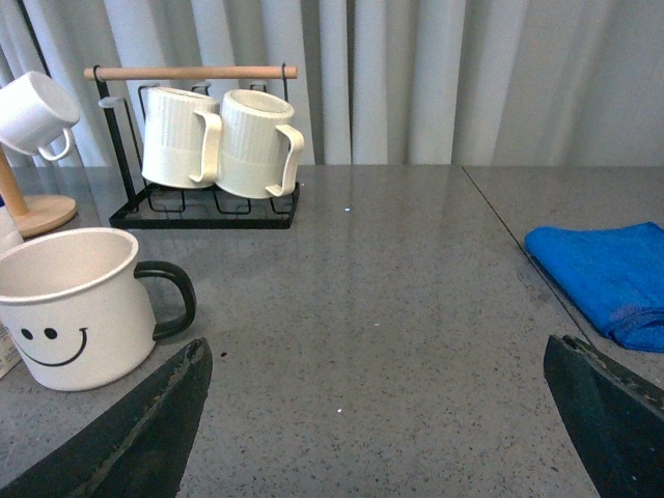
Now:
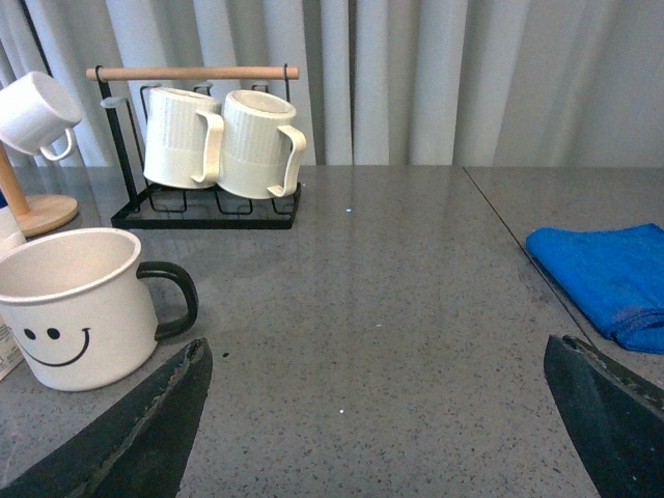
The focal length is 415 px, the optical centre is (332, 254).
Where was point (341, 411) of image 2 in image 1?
[339, 410]
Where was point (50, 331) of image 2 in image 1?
[47, 331]
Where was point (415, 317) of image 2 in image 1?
[413, 317]
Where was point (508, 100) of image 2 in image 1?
[507, 99]
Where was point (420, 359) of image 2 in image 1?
[418, 358]
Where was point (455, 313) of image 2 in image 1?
[454, 312]
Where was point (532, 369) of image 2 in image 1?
[530, 368]
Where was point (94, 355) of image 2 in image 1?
[92, 355]
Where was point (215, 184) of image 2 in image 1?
[213, 183]
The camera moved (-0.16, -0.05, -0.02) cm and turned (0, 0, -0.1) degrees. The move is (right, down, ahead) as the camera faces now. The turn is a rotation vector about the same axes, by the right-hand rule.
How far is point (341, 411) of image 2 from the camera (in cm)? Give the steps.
Same point in image 1: (339, 410)
Lens distortion: small
With the camera's turn undone = (339, 410) rotated by (0, 0, 0.1) degrees = (339, 410)
Shift in x = 339 - 341 = -2 px, too small to triangulate
Depth ≈ 27.3 cm
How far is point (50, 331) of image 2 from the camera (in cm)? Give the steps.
Same point in image 1: (47, 331)
Lens distortion: small
With the camera's turn undone = (47, 331) rotated by (0, 0, 0.1) degrees = (47, 331)
Shift in x = 47 - 50 = -3 px, too small to triangulate
Depth ≈ 25.2 cm
